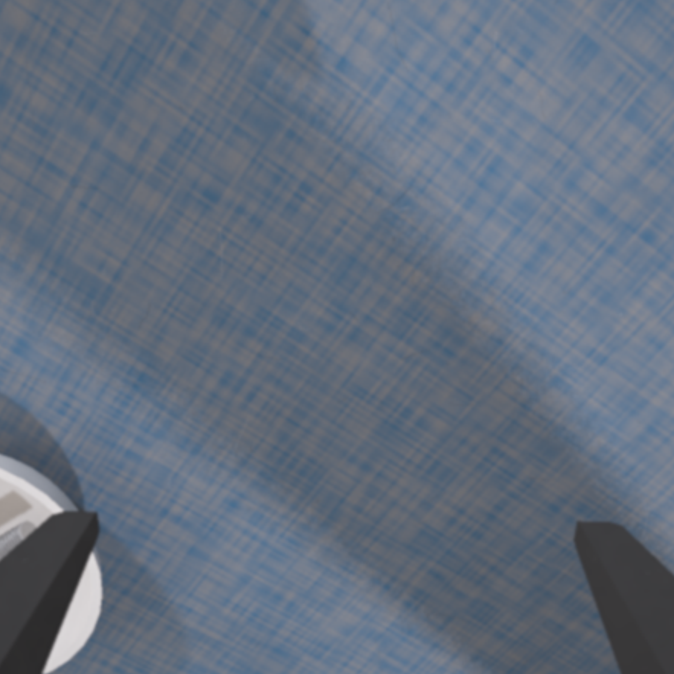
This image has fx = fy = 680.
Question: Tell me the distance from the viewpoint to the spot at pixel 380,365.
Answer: ~22.0 cm

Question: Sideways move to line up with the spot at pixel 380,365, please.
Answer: Right by 1.3 cm

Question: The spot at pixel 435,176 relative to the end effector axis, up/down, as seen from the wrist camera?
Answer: Up by 3.4 cm

